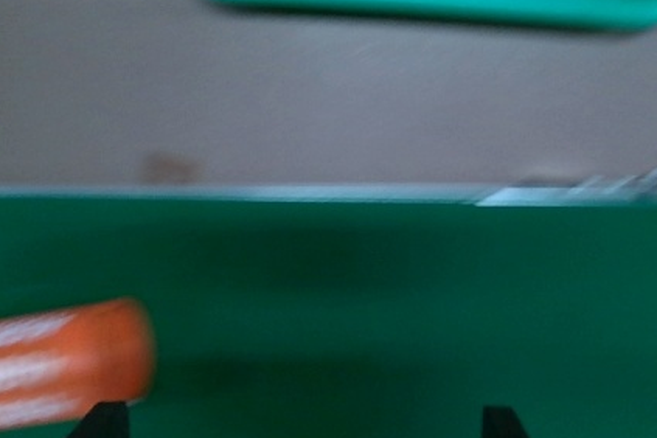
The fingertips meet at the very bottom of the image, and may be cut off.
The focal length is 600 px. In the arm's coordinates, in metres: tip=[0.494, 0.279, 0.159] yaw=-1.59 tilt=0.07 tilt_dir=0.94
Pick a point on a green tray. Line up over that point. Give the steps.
Green tray: pixel (340, 331)
Where the gripper would land: (334, 326)
Gap right in the picture ≈ 0.002 m
Gap up in the picture ≈ -0.003 m
Picture right, in the arm's axes = (cos(yaw), sin(yaw)) = (cos(-1.59), sin(-1.59)) = (-0.019, -1.000)
Picture up, in the arm's axes = (-sin(yaw), cos(yaw)) = (1.000, -0.019)
Move = gap right × picture right + gap up × picture up = 0.002 × (-0.019, -1.000) + (-0.003) × (1.000, -0.019) = (-0.003, -0.002) m
Target = tip + move = (0.494, 0.279) + (-0.003, -0.002) = (0.491, 0.277) m
Distance to move = √((-0.003)² + (-0.002)²) = 0.004 m
Lined up before moving (within 0.02 m)? 0.004 < 0.02, so yes
